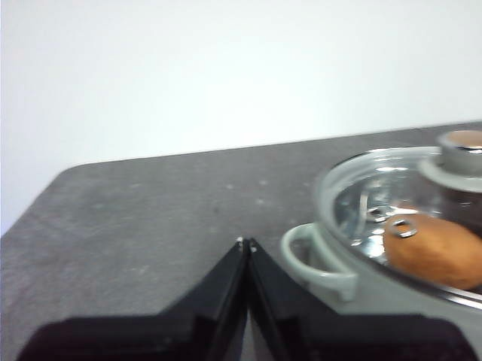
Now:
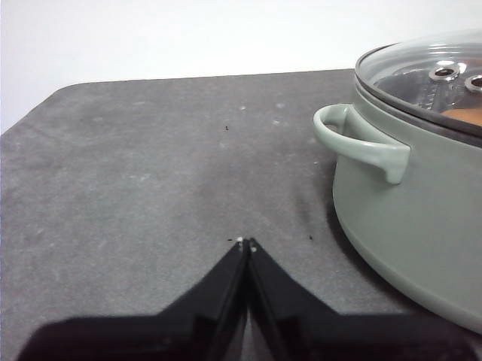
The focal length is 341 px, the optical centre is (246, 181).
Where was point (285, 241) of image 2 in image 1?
hidden
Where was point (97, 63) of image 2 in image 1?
[96, 146]
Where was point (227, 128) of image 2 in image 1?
[216, 210]
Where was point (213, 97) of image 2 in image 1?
[203, 175]
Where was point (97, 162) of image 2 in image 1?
[100, 255]
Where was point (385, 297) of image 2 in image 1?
out of view
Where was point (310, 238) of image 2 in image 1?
hidden
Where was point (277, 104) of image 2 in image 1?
[261, 182]
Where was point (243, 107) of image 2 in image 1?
[231, 186]
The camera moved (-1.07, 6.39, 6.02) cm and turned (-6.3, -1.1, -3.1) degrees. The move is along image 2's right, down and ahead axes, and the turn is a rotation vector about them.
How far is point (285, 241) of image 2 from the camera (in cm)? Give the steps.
In image 1: hidden, so can't triangulate
Depth by eye ≈ 30.5 cm
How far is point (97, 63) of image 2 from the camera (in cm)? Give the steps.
In image 1: (96, 146)
Lens distortion: small
Without the rotation = (96, 146) rotated by (6.3, 1.1, 3.1) degrees = (104, 100)
Disparity in y = 100 - 63 = 37 px
Pixels from centre = 100 - 181 = -81 px
Depth = (focal length × move down - pixels from centre × move ahead) / disparity = (341 × 6.39 - (-81) × 6.02) / 37 = (2178.99 - (-487.62)) / 37 = 2666.61 / 37 = 72.1 cm
